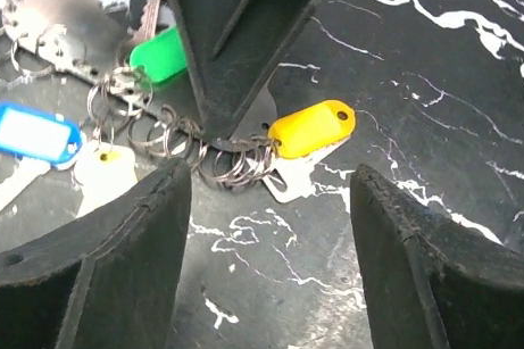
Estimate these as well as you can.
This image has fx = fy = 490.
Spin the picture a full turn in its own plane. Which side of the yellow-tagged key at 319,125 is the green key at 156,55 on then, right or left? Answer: left
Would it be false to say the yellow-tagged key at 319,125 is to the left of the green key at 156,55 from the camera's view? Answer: yes
